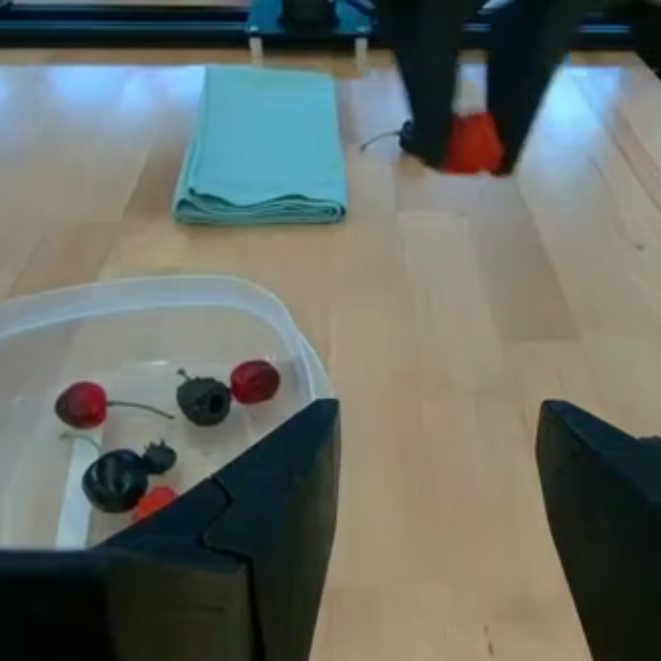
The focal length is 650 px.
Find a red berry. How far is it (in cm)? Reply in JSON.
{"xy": [83, 401], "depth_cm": 30.0}
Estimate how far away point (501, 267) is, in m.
0.412
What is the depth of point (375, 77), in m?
0.624
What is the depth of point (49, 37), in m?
0.646
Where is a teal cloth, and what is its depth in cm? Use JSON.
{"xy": [265, 171], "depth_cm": 45.5}
